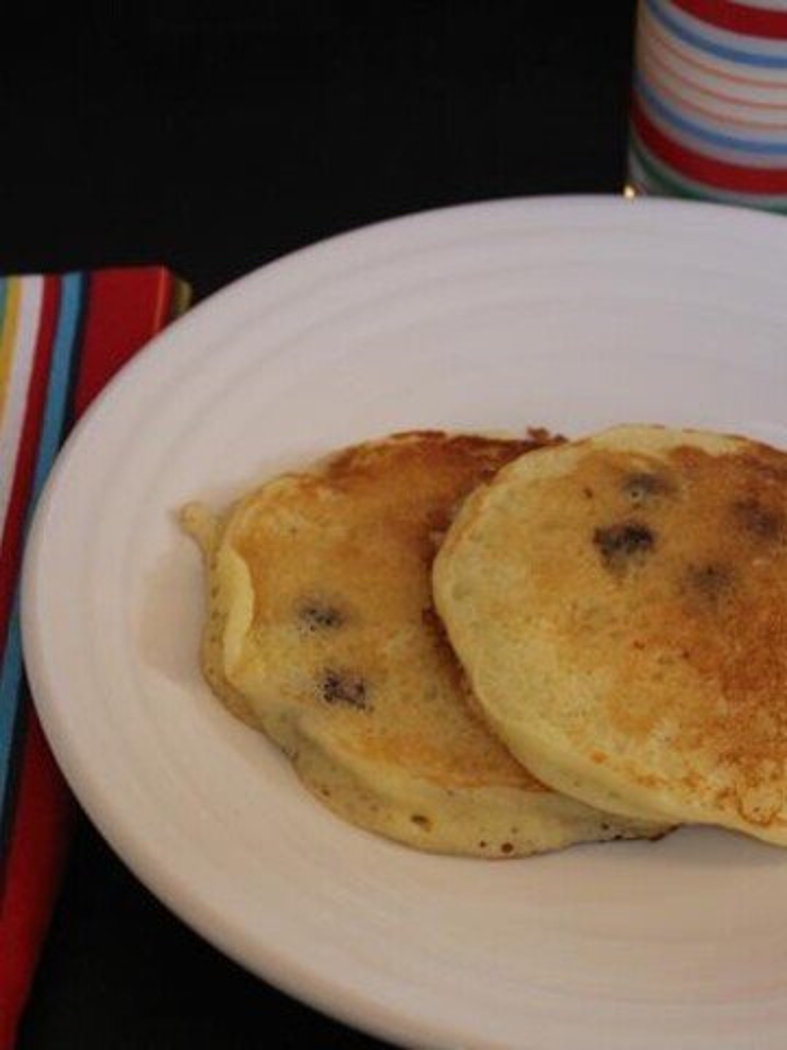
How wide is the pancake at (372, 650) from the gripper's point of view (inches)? 3.7 in.
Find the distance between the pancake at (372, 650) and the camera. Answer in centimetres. 57.4 cm.
